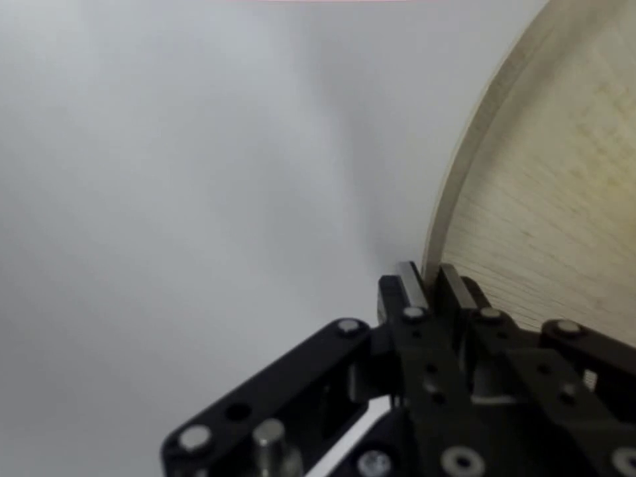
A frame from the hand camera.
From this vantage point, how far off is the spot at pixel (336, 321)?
12.4 cm

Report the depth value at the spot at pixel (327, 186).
20.4 cm

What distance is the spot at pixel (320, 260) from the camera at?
21.5 cm

